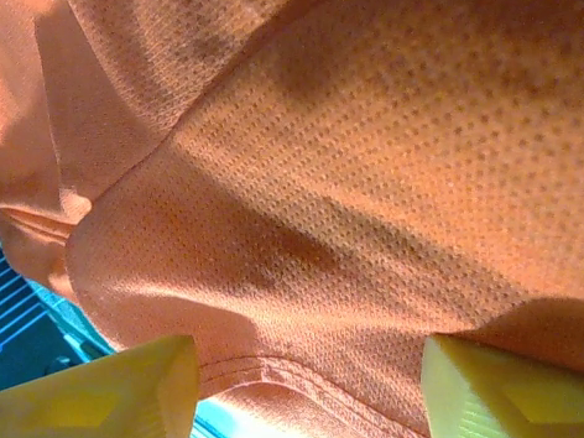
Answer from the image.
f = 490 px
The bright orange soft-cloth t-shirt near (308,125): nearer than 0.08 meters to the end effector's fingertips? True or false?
true
